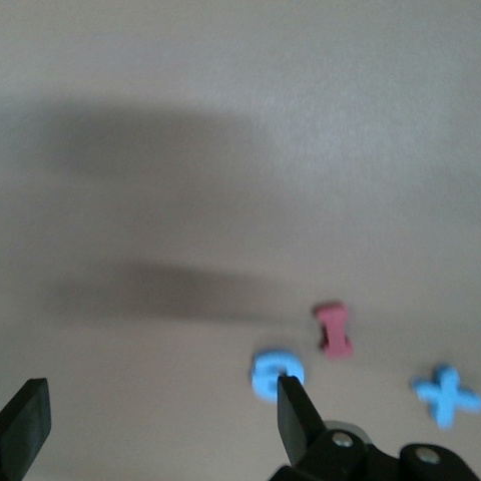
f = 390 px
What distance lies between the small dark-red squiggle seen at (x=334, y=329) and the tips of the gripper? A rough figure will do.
Distance is 11 cm.
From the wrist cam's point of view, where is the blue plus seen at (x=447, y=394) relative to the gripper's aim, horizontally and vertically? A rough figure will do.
Just 17 cm to the right and 4 cm down.
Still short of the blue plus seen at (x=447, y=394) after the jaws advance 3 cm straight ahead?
yes
